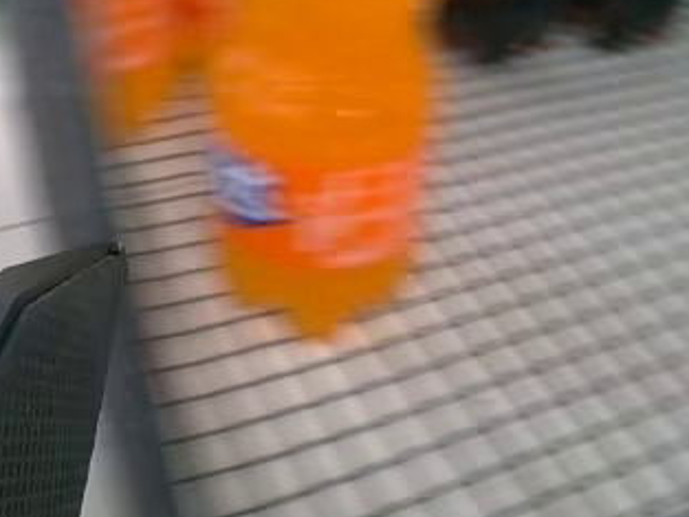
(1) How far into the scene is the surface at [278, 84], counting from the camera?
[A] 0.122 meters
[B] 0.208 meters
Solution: [B]
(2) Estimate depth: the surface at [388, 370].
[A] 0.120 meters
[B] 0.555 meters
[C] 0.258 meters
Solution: [C]
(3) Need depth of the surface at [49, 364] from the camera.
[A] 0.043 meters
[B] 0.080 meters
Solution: [B]
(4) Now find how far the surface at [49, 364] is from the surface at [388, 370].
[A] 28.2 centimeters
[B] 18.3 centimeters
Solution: [B]
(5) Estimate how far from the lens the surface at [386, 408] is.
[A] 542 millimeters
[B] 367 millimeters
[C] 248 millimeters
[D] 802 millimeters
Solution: [C]
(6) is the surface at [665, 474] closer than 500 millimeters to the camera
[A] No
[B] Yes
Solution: [B]
